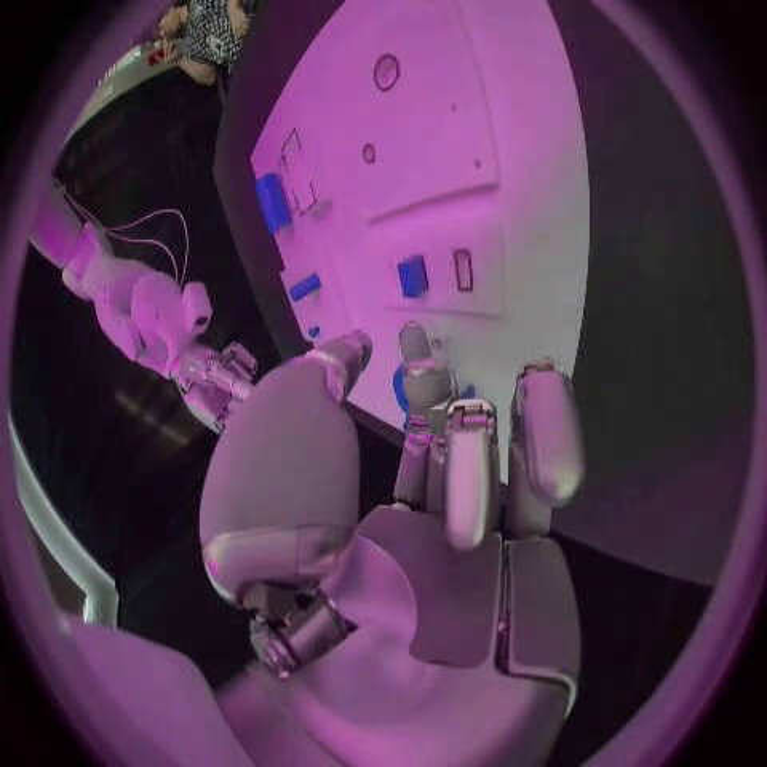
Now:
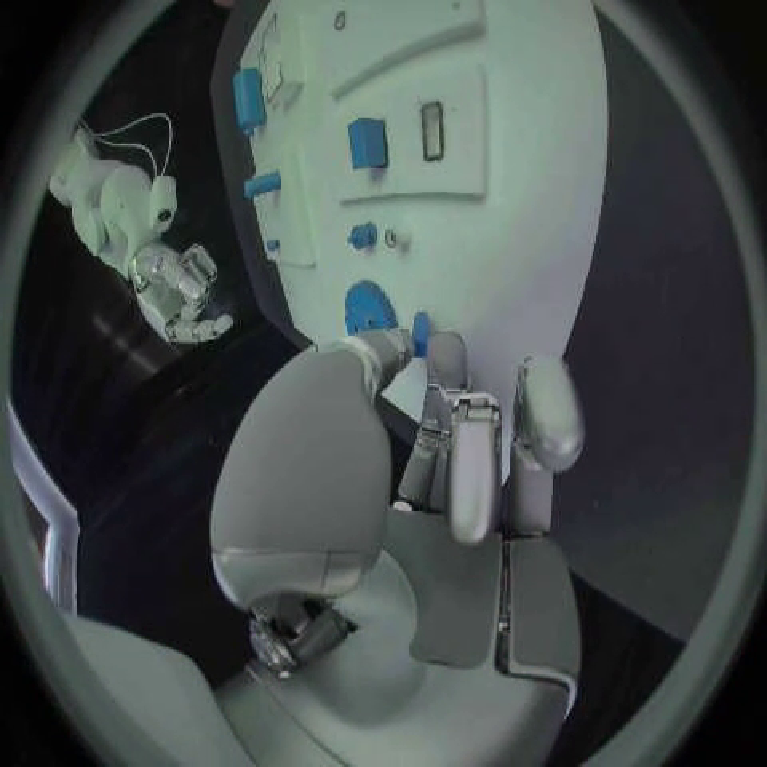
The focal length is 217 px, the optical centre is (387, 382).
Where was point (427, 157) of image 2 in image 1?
[460, 287]
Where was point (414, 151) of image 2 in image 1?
[449, 281]
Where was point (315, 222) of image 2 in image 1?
[358, 320]
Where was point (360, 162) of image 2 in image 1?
[410, 295]
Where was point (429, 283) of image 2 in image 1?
[464, 370]
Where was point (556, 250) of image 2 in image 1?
[554, 344]
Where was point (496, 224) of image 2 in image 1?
[512, 332]
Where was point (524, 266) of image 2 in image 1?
[533, 356]
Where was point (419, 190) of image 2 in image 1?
[455, 311]
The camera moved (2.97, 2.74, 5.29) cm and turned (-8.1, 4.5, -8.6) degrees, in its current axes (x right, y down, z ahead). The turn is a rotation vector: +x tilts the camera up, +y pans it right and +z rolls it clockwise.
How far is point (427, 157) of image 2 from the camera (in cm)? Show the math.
In image 1: (460, 287)
Lens distortion: too large to triangulate
Estimated depth: about 8.8 cm
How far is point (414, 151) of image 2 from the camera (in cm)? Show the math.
In image 1: (449, 281)
Lens distortion: too large to triangulate
Estimated depth: about 9.1 cm
